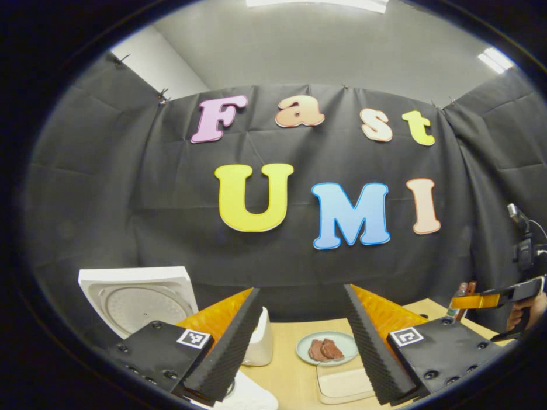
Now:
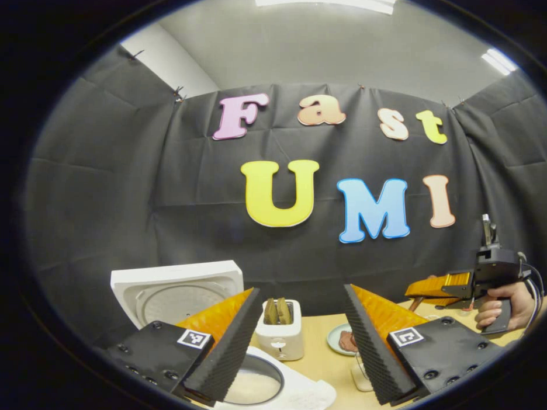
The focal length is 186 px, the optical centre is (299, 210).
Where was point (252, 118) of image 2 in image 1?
[229, 121]
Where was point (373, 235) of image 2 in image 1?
[350, 242]
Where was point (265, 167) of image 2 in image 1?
[238, 171]
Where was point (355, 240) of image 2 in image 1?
[330, 247]
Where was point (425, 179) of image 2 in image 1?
[408, 183]
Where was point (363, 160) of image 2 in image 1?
[341, 163]
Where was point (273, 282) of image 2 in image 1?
[246, 288]
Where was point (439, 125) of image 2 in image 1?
[426, 126]
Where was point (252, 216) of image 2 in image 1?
[225, 220]
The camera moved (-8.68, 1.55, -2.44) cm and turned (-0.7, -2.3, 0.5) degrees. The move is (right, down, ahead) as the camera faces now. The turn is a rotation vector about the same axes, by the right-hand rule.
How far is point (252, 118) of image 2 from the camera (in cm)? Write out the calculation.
In image 1: (229, 121)
Lens distortion: too large to triangulate
Estimated depth ≈ 88.1 cm
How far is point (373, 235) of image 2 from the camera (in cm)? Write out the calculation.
In image 1: (350, 242)
Lens distortion: too large to triangulate
Estimated depth ≈ 83.0 cm
